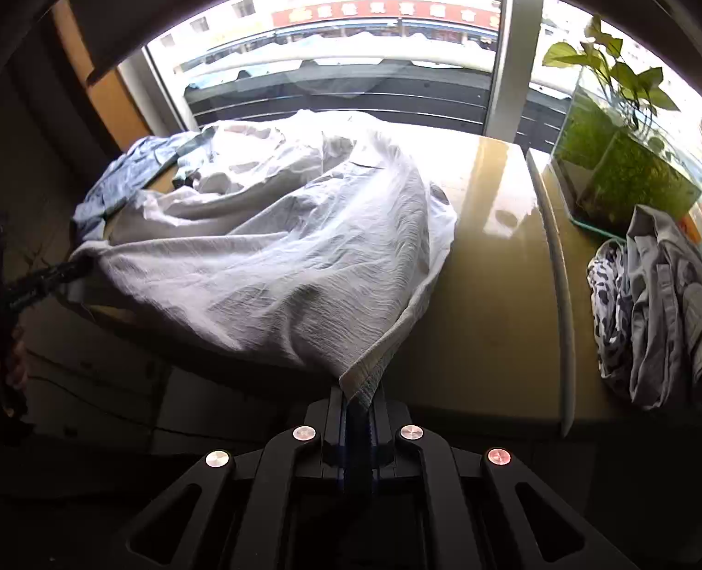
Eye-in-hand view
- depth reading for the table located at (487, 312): 21.3 centimeters
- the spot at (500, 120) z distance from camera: 40.9 centimeters
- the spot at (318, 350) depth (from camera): 13.1 centimeters
